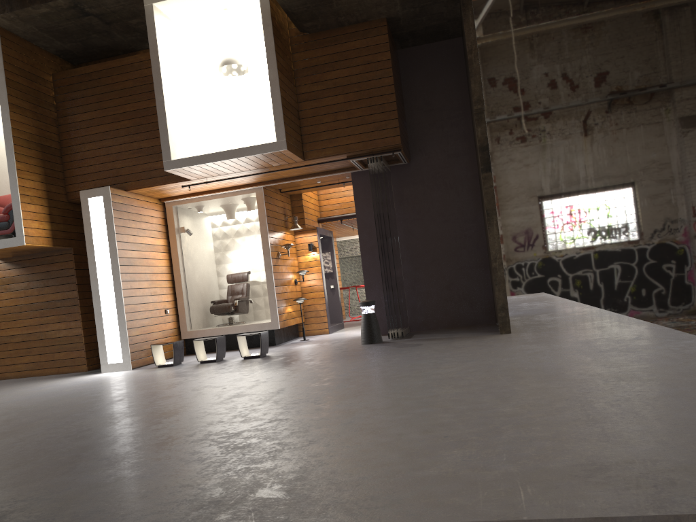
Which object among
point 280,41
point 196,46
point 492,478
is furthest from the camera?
point 196,46

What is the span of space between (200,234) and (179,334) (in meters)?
2.27

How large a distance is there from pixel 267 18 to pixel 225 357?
5397 mm

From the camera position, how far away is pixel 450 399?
4.46 metres

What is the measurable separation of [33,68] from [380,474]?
407 inches

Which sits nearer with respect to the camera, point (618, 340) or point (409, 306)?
point (618, 340)

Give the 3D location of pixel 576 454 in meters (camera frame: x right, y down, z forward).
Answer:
(1.08, 0.77, 2.85)

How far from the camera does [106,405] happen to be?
630 centimetres

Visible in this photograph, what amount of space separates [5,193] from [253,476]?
1018 cm

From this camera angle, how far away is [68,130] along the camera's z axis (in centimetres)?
1069

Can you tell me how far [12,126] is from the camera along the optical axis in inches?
380

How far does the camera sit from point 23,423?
5.75 m

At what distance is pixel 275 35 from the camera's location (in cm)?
904

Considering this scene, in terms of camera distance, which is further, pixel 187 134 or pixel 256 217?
pixel 256 217

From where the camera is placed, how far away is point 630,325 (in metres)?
7.87

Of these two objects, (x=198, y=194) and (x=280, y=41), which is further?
(x=198, y=194)

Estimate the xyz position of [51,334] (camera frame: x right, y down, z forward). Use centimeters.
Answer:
(-535, 79, 1088)

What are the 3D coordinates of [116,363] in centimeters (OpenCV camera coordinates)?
(-387, 122, 1007)

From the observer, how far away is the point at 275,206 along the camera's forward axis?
1192cm

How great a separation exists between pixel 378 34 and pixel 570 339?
221 inches

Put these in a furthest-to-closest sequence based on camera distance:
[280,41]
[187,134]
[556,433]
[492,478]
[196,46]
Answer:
[196,46], [187,134], [280,41], [556,433], [492,478]

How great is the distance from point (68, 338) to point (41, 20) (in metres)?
5.31

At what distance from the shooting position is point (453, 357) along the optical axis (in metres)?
6.83
